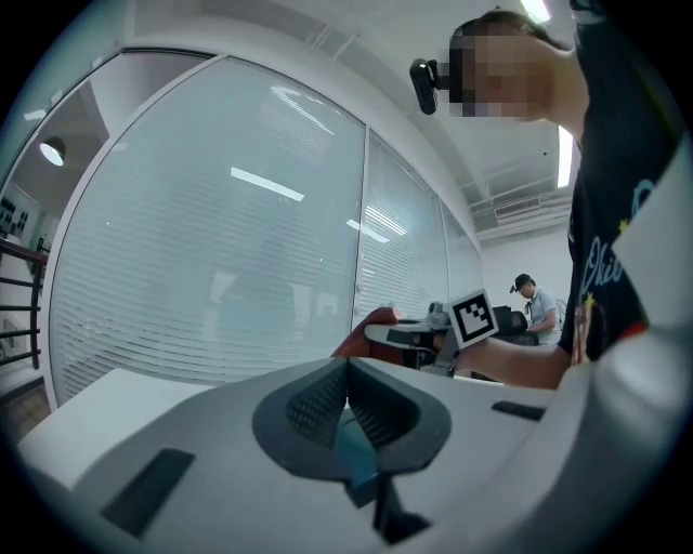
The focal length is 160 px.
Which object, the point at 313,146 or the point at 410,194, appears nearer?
the point at 313,146

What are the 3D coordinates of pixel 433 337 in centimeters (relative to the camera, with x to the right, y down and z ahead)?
(13.2, 9.2, 22.0)

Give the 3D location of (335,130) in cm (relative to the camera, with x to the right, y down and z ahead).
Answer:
(-6.4, -84.5, 75.4)

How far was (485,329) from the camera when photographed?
0.569 ft

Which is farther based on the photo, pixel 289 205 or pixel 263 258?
pixel 289 205

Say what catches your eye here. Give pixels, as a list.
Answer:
- cap (524,280)

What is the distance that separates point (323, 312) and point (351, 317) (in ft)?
0.43

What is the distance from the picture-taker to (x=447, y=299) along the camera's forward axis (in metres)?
1.33

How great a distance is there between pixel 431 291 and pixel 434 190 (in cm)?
115.6

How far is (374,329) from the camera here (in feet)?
0.82

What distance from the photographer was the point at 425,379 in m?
0.07

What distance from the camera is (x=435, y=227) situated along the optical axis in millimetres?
1354

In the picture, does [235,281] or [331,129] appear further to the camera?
[331,129]

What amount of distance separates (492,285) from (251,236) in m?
3.78

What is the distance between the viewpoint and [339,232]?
0.68 m

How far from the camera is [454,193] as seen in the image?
209.1 cm

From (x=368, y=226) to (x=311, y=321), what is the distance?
20.65 inches

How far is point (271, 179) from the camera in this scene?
52.4 cm
